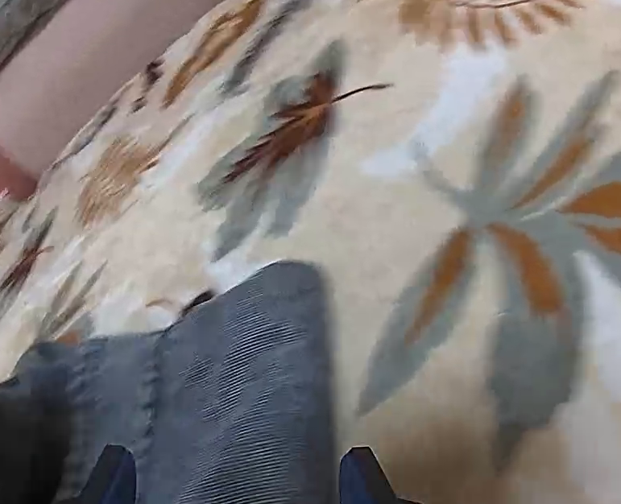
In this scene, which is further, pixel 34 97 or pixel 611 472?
pixel 34 97

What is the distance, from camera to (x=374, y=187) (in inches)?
9.64

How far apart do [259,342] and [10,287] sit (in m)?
0.456

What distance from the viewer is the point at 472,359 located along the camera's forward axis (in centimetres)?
16.4

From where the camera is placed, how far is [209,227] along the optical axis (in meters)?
0.316

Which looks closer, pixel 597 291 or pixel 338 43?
pixel 597 291

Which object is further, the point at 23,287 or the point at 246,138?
the point at 23,287

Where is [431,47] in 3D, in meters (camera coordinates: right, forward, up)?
(0.078, 0.283, 0.128)

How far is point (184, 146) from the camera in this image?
1.307 feet

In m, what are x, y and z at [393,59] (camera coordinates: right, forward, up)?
(0.055, 0.297, 0.123)

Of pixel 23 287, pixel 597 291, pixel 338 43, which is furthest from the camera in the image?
pixel 23 287

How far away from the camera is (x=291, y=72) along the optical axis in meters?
0.362

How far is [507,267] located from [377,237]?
6.7 centimetres

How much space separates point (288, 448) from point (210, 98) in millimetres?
339

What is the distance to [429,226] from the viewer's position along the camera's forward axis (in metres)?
0.209

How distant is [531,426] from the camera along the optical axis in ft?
0.456

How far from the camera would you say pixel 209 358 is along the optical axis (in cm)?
21.6

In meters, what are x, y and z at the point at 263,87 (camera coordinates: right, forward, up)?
(-0.033, 0.376, 0.131)

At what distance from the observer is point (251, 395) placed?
0.190 meters

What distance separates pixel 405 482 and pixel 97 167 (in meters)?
0.494

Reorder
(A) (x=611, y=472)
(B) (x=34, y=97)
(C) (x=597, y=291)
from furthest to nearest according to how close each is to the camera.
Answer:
(B) (x=34, y=97), (C) (x=597, y=291), (A) (x=611, y=472)

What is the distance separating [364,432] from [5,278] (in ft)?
1.819

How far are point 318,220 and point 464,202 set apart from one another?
0.265 feet
